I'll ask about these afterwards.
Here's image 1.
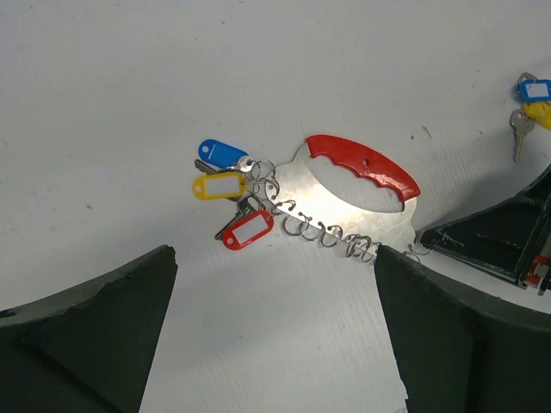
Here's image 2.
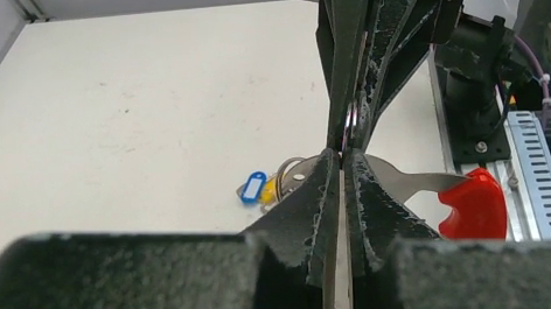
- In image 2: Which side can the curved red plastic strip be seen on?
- right
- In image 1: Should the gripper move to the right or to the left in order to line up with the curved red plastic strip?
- right
